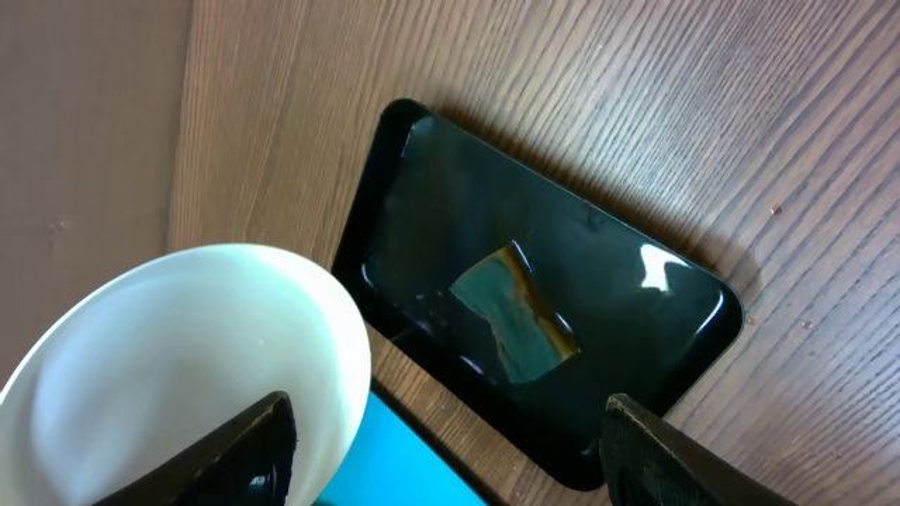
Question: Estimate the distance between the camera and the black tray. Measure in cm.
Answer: 30.6

